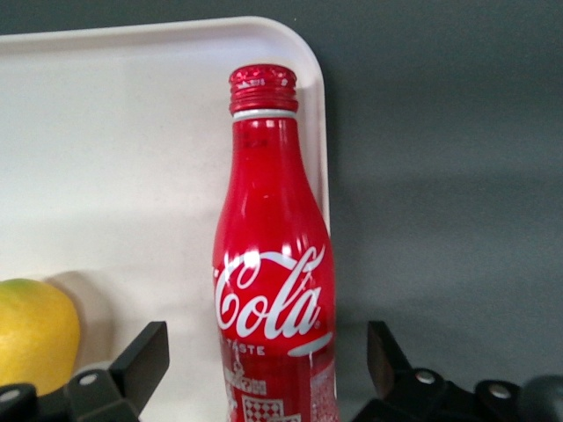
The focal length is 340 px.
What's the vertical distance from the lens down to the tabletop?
17.5 cm

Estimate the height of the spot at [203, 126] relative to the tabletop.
0.0 cm

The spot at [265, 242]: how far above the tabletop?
4.7 cm

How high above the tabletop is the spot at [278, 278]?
5.0 cm

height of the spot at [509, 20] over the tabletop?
0.0 cm

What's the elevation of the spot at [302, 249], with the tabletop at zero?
4.6 cm

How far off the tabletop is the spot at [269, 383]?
5.0 cm

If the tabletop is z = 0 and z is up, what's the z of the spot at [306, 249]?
4.5 cm

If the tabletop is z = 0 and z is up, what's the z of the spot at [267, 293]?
5.0 cm

